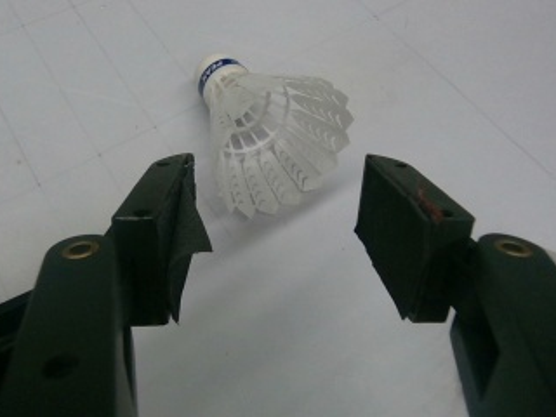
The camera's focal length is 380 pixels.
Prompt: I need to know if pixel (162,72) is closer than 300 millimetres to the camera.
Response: yes

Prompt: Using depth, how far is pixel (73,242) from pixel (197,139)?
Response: 116 millimetres

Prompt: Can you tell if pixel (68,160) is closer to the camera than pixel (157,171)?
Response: no

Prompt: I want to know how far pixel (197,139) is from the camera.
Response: 184 millimetres

